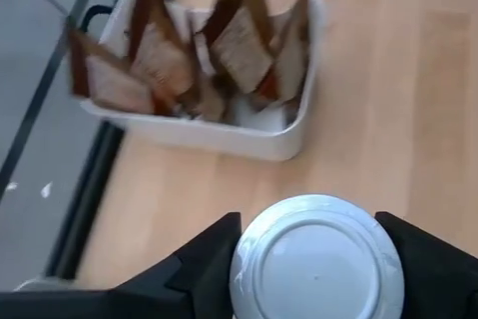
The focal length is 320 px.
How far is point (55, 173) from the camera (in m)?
1.303
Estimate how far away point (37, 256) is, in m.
1.209
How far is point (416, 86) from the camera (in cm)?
32.3
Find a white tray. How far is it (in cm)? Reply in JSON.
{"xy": [271, 146], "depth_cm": 27.0}
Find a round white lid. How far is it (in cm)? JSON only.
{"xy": [316, 286], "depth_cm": 8.2}
